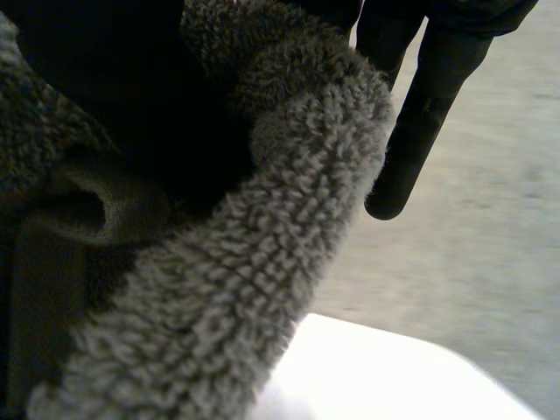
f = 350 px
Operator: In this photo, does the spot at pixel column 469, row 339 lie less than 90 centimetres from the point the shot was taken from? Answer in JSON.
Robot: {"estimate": true}
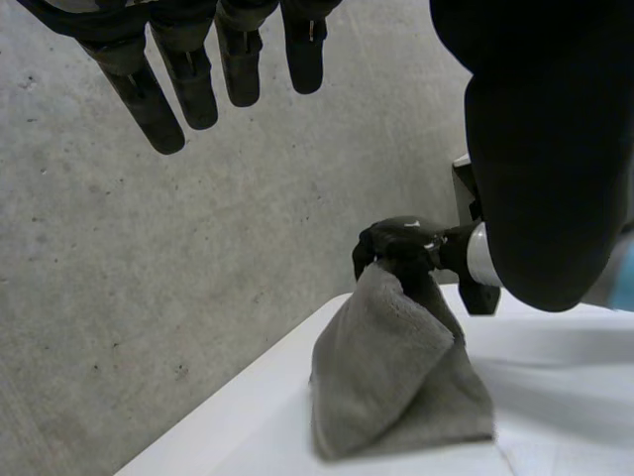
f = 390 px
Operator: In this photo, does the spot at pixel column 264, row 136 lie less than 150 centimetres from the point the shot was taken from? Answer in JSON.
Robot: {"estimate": true}
